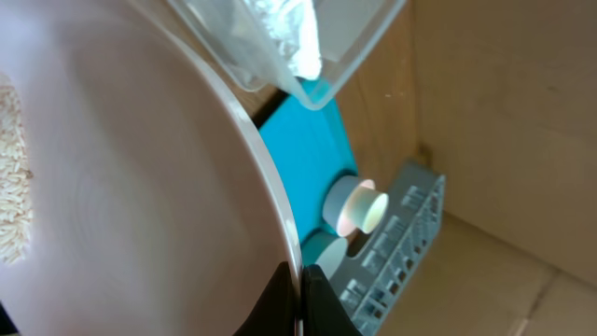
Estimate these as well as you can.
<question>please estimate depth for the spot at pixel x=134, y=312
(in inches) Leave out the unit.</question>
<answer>5.6</answer>
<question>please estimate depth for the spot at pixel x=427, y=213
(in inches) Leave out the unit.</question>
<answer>38.9</answer>
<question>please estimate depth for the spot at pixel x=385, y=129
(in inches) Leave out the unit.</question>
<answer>25.3</answer>
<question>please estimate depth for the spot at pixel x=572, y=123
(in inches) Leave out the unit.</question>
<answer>19.4</answer>
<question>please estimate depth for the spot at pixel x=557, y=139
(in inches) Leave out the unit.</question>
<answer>21.3</answer>
